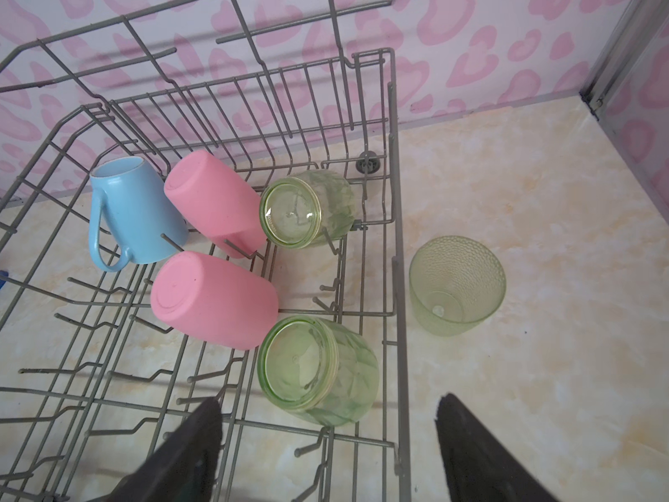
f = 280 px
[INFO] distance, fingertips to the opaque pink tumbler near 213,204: 23.7 centimeters
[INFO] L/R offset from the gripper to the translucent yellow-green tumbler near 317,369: 0.4 centimeters to the left
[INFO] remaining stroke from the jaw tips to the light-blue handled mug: 24.7 centimeters
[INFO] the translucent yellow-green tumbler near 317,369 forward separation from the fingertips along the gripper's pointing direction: 7.7 centimeters
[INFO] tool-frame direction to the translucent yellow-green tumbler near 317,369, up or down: down
